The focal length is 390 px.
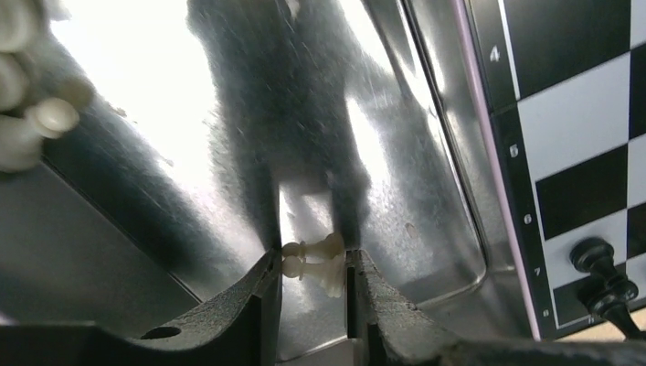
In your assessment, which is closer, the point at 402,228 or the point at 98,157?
the point at 98,157

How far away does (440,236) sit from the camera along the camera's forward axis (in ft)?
0.509

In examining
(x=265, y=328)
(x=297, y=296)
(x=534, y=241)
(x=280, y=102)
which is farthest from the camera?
(x=297, y=296)

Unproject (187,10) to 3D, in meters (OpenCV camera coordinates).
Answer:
(-0.034, -0.044, 0.102)

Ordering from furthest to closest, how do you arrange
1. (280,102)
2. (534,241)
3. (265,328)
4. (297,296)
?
1. (297,296)
2. (534,241)
3. (280,102)
4. (265,328)

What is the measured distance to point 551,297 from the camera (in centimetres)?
16.4

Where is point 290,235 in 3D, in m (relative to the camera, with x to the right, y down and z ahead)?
(-0.012, 0.020, 0.148)

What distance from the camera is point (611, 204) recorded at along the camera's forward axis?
0.448 ft

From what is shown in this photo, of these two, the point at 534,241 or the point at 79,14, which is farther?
the point at 534,241

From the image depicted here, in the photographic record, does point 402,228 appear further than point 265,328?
Yes

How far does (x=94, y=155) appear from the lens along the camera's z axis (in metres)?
0.121

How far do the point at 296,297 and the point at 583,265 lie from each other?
0.116 metres

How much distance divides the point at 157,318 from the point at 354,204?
0.078 metres

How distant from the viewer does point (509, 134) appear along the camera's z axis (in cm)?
11.6

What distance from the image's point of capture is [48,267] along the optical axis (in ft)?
0.346

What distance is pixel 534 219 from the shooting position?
0.137 m

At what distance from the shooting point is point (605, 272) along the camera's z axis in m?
0.140

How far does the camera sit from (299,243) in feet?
0.494

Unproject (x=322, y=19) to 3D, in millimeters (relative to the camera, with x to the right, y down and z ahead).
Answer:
(0, -43, 106)

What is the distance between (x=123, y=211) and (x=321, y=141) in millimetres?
70

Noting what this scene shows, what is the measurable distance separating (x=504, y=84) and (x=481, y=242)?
0.246 ft

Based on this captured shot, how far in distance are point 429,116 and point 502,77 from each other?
0.083ft

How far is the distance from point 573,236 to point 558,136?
49 mm
